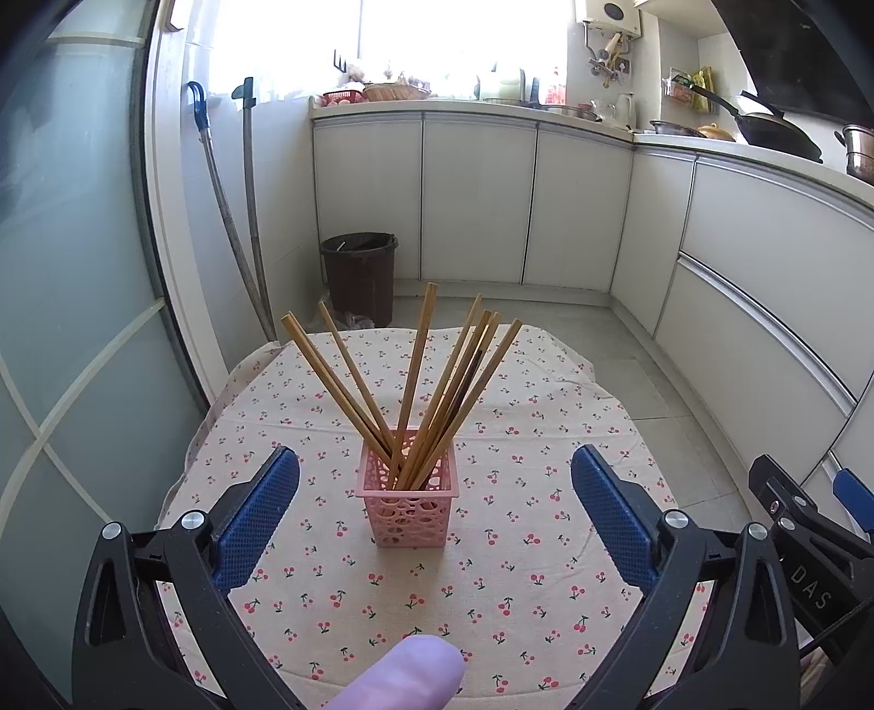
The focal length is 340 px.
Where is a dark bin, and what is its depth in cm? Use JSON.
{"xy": [359, 262], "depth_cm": 97.0}
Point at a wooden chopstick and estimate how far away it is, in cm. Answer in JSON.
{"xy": [429, 464], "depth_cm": 27.9}
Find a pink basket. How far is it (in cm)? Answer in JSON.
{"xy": [405, 519], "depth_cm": 25.6}
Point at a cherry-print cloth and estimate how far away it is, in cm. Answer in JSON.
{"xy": [526, 590], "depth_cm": 24.9}
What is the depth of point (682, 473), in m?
0.64
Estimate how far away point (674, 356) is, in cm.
87.4
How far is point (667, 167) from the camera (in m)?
0.78
